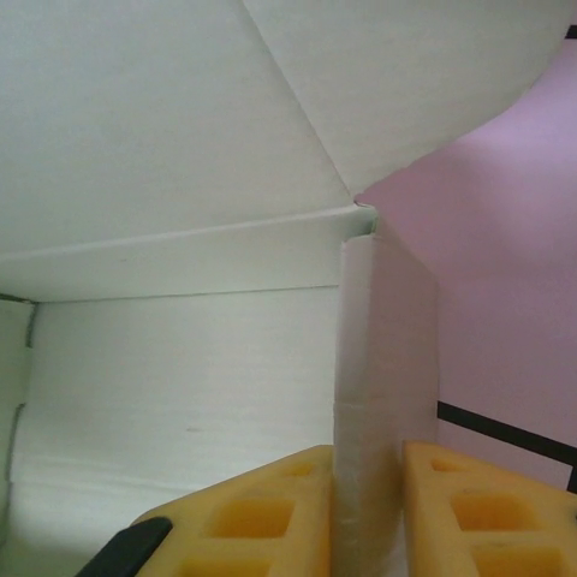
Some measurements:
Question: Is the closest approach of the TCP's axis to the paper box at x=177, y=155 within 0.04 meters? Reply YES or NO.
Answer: NO.

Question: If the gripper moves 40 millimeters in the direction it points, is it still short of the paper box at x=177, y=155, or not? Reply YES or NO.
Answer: NO.

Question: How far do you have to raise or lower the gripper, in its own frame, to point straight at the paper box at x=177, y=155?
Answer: 0.057 meters up.

